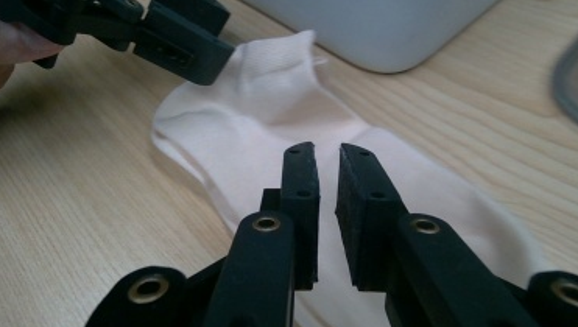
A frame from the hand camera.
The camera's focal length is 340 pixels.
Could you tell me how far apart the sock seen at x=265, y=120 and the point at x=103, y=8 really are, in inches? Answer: ~3.2 inches
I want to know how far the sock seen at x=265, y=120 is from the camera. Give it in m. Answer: ~0.170 metres
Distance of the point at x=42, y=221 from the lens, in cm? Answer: ~16.1 centimetres
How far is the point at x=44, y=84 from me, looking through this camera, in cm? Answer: ~21.6 centimetres
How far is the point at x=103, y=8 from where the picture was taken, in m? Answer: ~0.131 metres
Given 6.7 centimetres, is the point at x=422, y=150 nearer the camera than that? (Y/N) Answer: N
